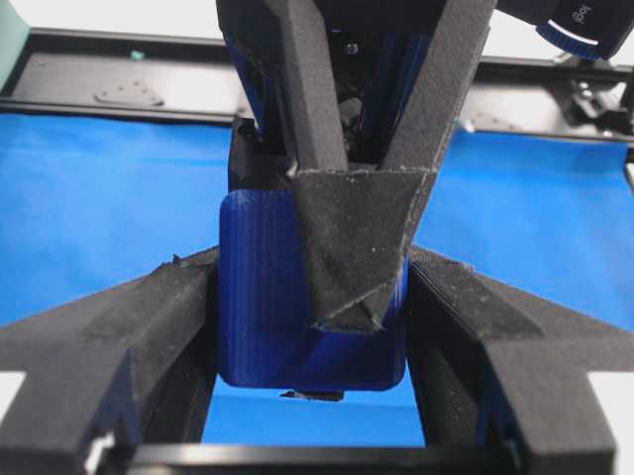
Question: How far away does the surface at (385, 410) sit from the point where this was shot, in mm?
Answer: 441mm.

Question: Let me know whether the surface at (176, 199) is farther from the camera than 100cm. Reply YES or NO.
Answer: NO.

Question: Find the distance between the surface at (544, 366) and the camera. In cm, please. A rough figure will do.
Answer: 9cm.

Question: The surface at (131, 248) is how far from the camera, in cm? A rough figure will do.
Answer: 54cm.

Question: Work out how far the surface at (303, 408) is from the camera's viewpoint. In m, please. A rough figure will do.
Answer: 0.44m.

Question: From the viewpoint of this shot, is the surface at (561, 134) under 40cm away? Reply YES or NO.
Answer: NO.

